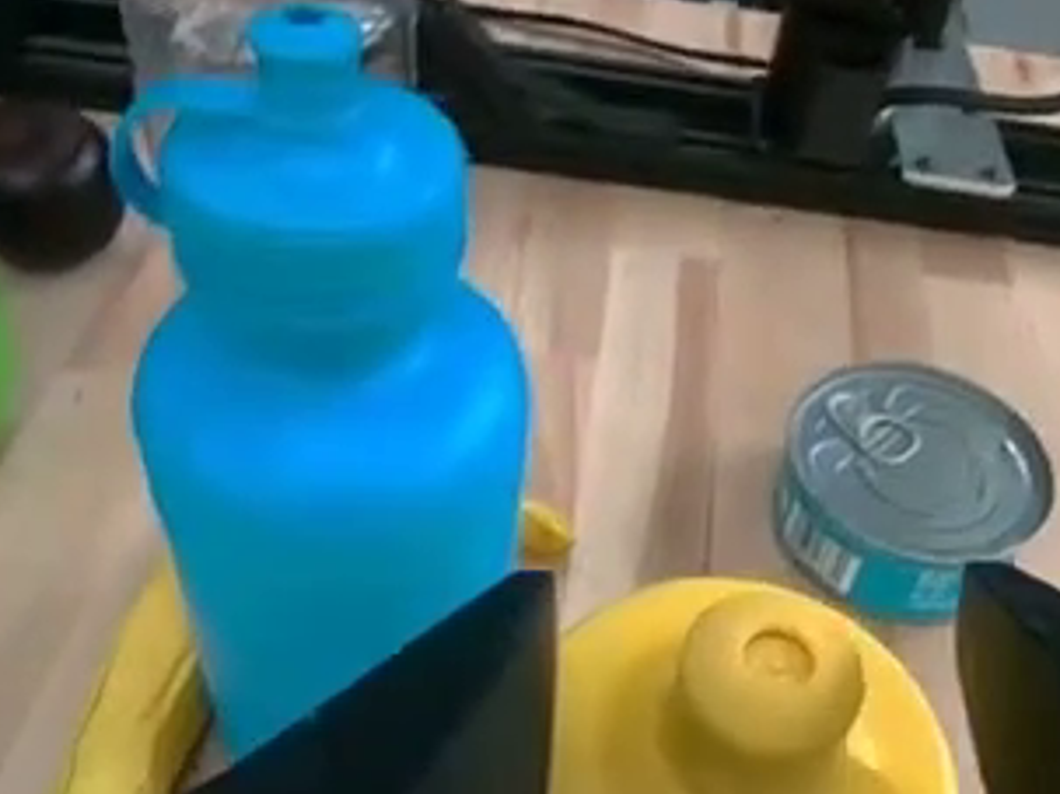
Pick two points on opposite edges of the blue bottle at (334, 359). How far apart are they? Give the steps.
Actual size ≈ 6.6 cm
Opposite edges: (135, 415), (499, 314)
Apparent size = sqrt((499 - 135)^2 + (415 - 314)^2) = 378 px
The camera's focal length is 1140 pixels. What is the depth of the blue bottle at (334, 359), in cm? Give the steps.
Depth = focal length * actual size / apparent size = 1140 * 6.6 / 378 = 19.9 cm
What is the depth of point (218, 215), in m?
0.17
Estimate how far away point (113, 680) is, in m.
0.27
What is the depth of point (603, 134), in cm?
48.3
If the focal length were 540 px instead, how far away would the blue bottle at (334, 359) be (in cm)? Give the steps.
Depth = focal length * actual size / apparent size = 540 * 6.6 / 378 = 9.4 cm
